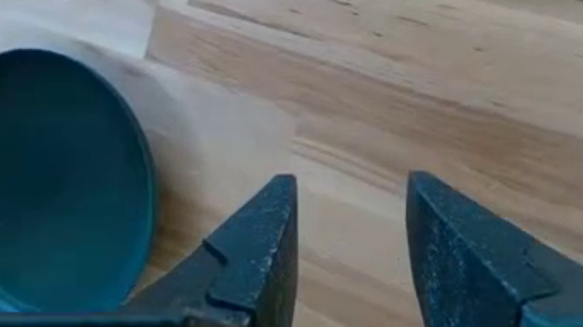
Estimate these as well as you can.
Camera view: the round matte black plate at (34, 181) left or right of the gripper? My answer: left.
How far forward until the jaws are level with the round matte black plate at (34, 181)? About 25.1 cm along the axis.
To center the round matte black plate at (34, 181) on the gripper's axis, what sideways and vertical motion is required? It's 20.5 cm to the left and 13.4 cm down.
